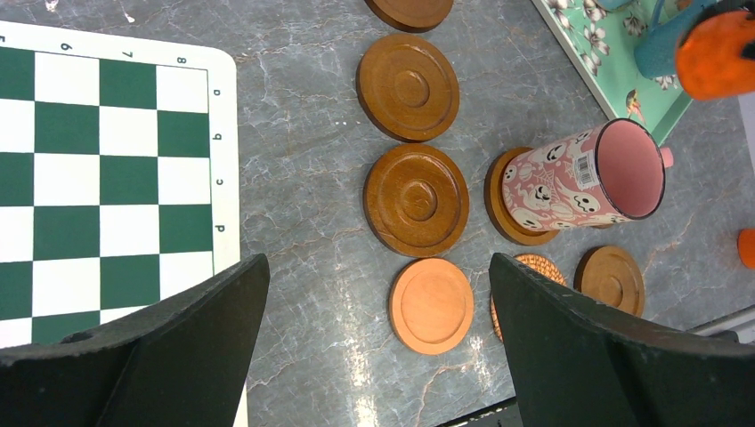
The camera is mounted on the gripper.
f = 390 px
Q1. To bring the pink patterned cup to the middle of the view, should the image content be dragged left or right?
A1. Left

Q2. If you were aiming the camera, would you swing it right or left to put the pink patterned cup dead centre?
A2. Right

